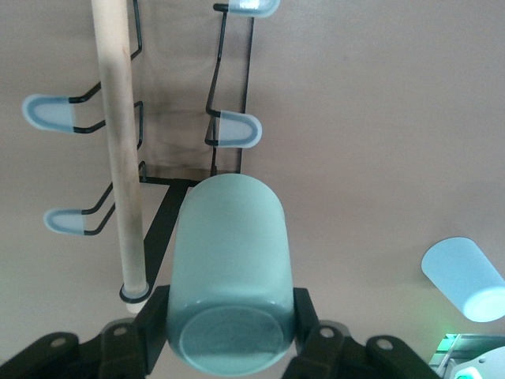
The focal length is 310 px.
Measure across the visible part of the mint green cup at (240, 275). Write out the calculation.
Physical span ≈ 5.4 cm
Endpoints: (172, 275), (291, 275)
Span in pixels = 291 - 172 = 119 px
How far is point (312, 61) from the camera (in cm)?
29.5
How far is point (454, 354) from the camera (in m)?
0.526
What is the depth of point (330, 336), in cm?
11.0
